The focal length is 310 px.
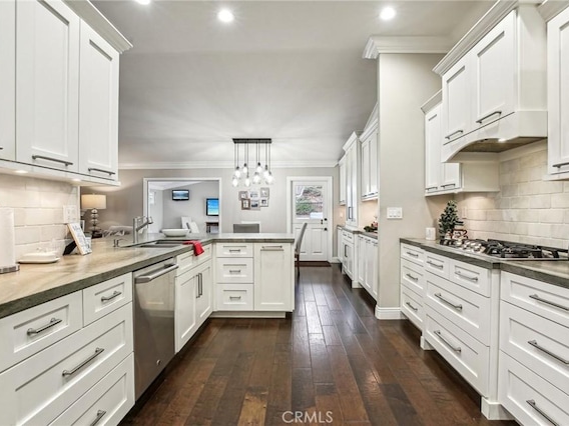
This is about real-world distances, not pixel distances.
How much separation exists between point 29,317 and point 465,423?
80.9 inches

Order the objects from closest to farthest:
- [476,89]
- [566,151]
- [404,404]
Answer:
[566,151] < [404,404] < [476,89]

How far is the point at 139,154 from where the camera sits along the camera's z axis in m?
7.19

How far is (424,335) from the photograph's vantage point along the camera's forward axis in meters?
2.50

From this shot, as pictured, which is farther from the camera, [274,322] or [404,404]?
[274,322]

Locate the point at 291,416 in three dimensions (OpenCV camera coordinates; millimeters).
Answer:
(37, 1123, 1689)

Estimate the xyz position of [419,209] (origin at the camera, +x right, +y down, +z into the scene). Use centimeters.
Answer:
(142, -4, 319)

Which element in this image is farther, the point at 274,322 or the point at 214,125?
the point at 214,125

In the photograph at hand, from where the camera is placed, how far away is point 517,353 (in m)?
1.49

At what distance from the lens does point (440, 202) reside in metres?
3.18

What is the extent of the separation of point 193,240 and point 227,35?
1975mm

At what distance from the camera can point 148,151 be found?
6995 mm

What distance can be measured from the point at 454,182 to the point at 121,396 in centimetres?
276

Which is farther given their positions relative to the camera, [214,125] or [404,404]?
[214,125]

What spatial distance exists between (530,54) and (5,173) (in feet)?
9.65

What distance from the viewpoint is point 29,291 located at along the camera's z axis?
1070 millimetres

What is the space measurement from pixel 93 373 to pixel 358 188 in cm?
421

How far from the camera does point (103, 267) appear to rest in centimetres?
153

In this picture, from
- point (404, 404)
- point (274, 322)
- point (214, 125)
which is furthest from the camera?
point (214, 125)

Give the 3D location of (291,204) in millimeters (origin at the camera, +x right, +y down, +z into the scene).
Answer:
(162, -205, 7373)

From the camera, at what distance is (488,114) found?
1965 mm

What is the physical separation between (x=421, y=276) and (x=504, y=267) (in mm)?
1093

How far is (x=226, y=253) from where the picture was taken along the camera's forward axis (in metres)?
3.29
